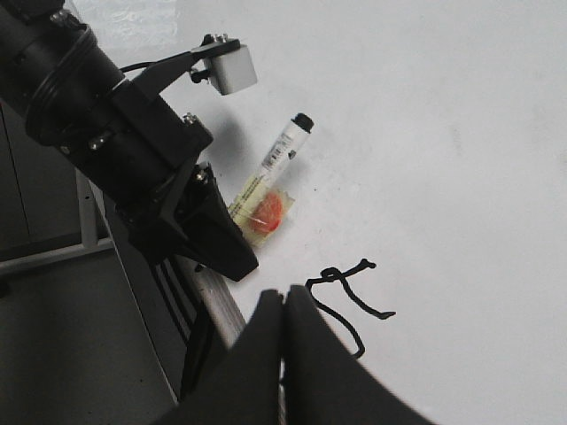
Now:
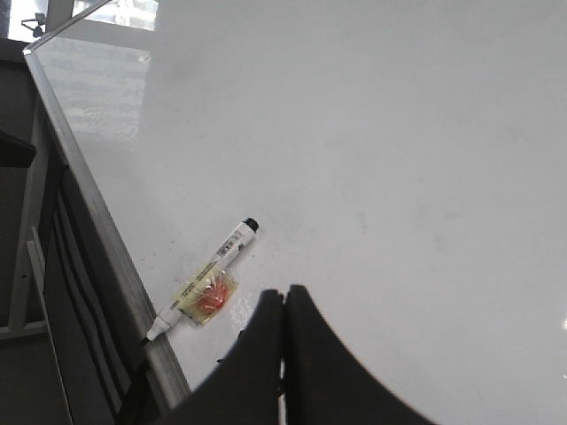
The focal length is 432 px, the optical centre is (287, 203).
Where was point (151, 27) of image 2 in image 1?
out of view
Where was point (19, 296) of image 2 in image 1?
[87, 215]
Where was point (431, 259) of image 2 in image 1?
[554, 188]
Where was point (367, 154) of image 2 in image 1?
[457, 46]
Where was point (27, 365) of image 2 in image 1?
[106, 277]
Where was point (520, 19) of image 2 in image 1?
out of view
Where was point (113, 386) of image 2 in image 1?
[180, 313]
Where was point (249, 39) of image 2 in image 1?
out of view
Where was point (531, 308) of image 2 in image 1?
out of view
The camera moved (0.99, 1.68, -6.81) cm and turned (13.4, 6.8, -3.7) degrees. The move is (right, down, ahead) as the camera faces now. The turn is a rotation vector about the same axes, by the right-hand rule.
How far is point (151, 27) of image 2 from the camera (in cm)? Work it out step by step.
In image 1: out of view, so can't triangulate
Depth ≈ 64.5 cm
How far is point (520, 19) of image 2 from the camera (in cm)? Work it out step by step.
In image 1: out of view, so can't triangulate
Depth ≈ 40.5 cm
